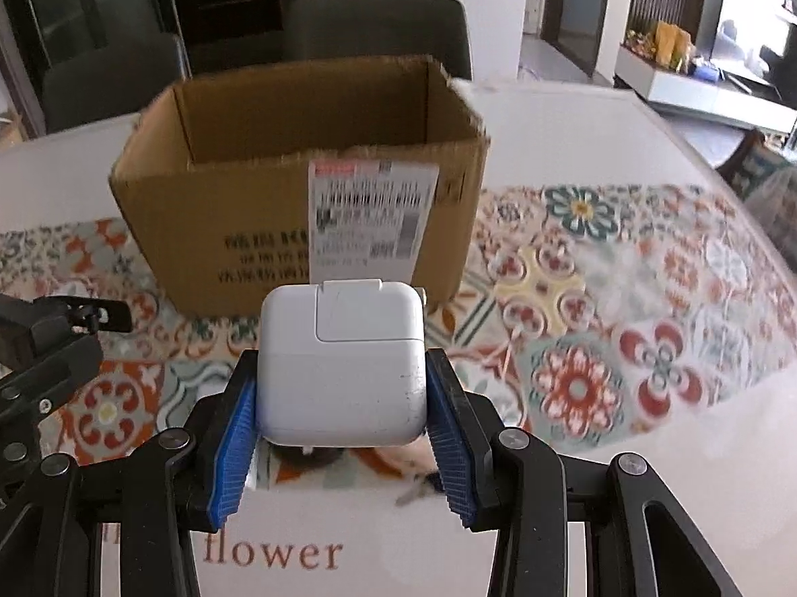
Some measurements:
Wider than 24 mm? I mean the white battery charger. yes
Give an estimate of the distance between the white battery charger @ (342, 362) and the white shipping label @ (368, 214). Use mm. Roughly is fine. 159 mm
Is the cardboard box farther from the camera than the white battery charger, or is it the other way around? the cardboard box
Please tell me the depth of the white shipping label as seen from the camera. Use mm. Roughly is fine. 250 mm
